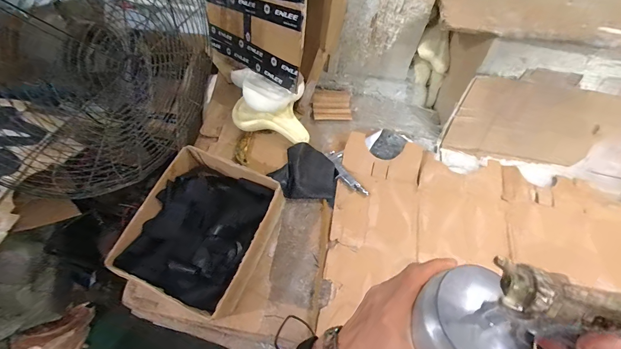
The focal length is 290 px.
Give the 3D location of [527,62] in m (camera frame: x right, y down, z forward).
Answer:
(0.582, -0.300, 0.791)

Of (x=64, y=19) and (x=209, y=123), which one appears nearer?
(x=64, y=19)

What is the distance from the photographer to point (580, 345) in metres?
0.207

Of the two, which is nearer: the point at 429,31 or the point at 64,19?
the point at 64,19

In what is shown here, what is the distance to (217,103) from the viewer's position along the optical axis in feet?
3.104

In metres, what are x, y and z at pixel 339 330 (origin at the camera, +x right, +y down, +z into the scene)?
(0.033, 0.179, 0.338)

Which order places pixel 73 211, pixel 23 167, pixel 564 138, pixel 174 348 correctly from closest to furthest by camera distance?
pixel 23 167 → pixel 73 211 → pixel 564 138 → pixel 174 348

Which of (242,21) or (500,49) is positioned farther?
(242,21)

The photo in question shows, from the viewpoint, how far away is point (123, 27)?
703mm

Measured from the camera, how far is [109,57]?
671 millimetres

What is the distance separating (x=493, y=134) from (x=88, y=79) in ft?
3.640

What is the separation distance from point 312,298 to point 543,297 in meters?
0.627

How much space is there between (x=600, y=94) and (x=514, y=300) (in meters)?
0.993

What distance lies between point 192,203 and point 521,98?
962mm

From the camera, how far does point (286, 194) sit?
2.705 feet

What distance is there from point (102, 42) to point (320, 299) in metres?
0.767

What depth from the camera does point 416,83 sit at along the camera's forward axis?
99.3 cm

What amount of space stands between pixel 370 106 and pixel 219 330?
2.615ft

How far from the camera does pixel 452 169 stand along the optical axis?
914 mm

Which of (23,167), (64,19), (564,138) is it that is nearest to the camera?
(64,19)

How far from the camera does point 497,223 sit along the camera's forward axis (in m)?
0.834

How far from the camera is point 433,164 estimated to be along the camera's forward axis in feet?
3.010

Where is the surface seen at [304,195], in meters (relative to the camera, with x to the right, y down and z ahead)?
(-0.016, 0.059, 0.827)
